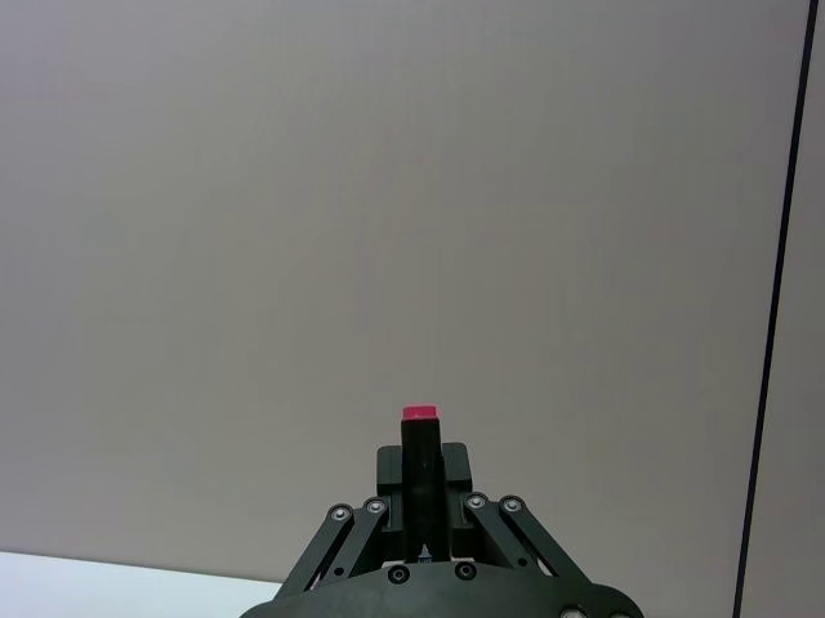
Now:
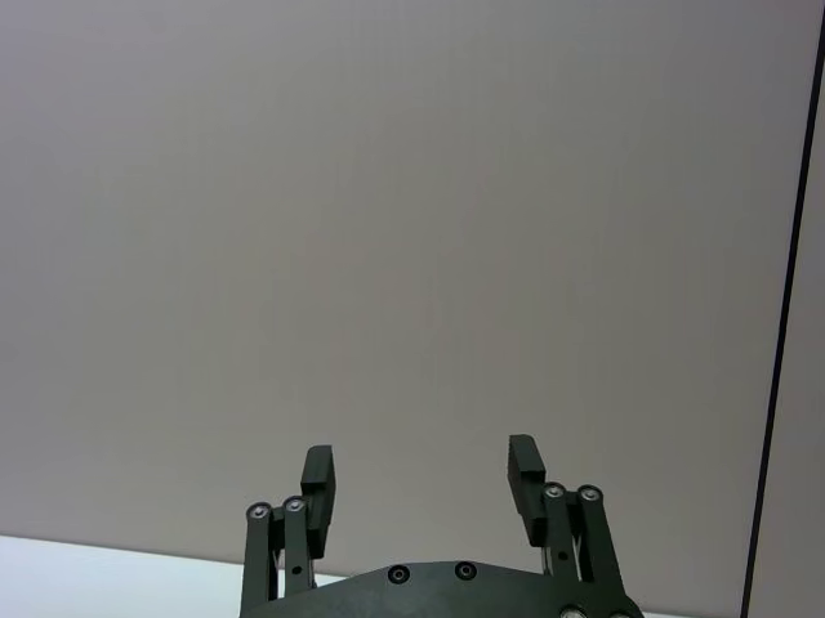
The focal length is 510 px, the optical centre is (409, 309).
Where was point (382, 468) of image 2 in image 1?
hidden
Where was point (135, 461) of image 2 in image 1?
[133, 475]
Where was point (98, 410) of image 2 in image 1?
[95, 425]
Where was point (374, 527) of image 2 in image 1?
hidden
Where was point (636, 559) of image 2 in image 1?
[630, 562]
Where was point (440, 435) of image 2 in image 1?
hidden
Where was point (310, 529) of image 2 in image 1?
on the gripper
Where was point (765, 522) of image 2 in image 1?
[755, 523]
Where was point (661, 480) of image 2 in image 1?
[654, 485]
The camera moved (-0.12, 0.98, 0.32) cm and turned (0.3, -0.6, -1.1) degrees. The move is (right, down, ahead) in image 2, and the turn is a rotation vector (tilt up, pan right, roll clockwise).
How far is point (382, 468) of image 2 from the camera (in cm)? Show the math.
In image 1: hidden, so can't triangulate
Depth by eye ~ 35.5 cm
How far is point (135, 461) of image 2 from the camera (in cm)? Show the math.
In image 1: (133, 475)
Lens distortion: small
Without the rotation = (133, 475) rotated by (-0.3, 0.6, 1.1) degrees = (136, 472)
Shift in y = 472 - 461 = 11 px
Pixels from centre = 472 - 309 = 163 px
Depth = (focal length * move down - pixels from centre * move ahead) / shift = (510 * 0.98 - 163 * 0.32) / 11 = (499.8 - 52.16) / 11 = 447.64 / 11 = 40.7 cm
